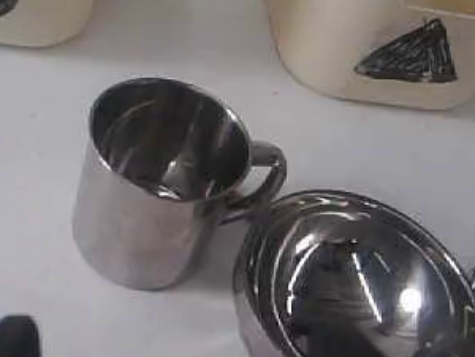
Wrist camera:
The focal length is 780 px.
the steel bowl depth value: 40.2 centimetres
width of the steel mug: 10.7 centimetres
the steel mug depth: 41.6 centimetres
